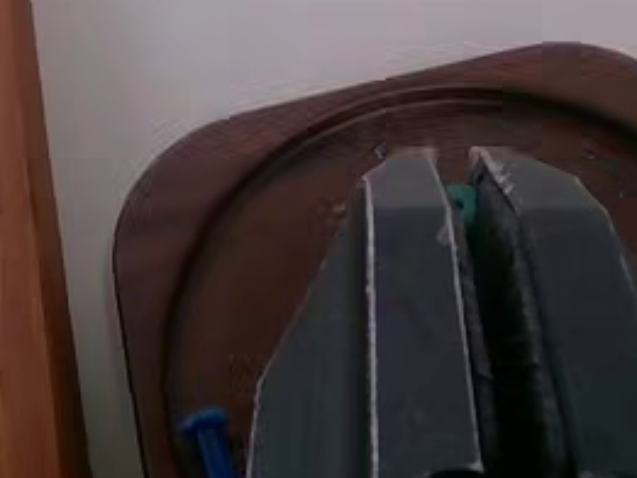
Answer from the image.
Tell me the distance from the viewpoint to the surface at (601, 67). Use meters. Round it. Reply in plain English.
The surface at (601, 67) sits about 0.15 m away.
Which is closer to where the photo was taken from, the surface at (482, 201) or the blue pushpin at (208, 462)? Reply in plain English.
Going with the surface at (482, 201).
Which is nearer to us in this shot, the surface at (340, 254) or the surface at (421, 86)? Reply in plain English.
It's the surface at (340, 254).
